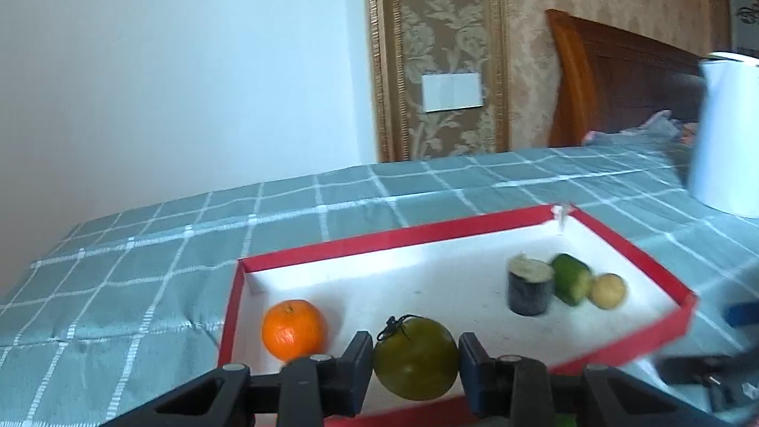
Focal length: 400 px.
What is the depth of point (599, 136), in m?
1.087
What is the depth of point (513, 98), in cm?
111.0
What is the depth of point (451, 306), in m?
0.299
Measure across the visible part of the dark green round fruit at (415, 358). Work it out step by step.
Real size ≈ 3.1 cm
Edge pixels: (414, 400), (418, 315)
Size in pixels = √((418 - 414)² + (400 - 315)²) = 85 px
